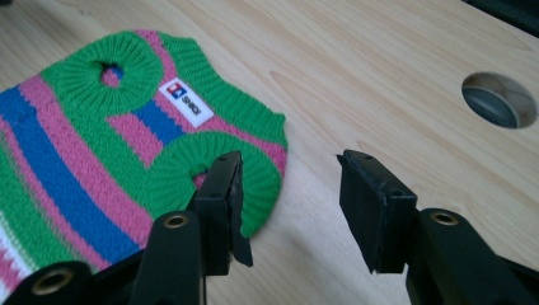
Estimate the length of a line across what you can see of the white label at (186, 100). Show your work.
Actual size ~ 1.4 cm
Edges: (178, 108), (195, 93)
Size in the image = sqrt((195 - 178)**2 + (108 - 93)**2) = 23 px
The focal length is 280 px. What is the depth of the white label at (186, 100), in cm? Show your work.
Depth = focal length * actual size / size in the image = 280 * 1.4 / 23 = 17.0 cm
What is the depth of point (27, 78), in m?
0.18
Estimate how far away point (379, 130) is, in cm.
17.5
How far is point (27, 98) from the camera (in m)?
0.16
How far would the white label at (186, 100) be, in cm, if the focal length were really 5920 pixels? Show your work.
Depth = focal length * actual size / size in the image = 5920 * 1.4 / 23 = 360.3 cm
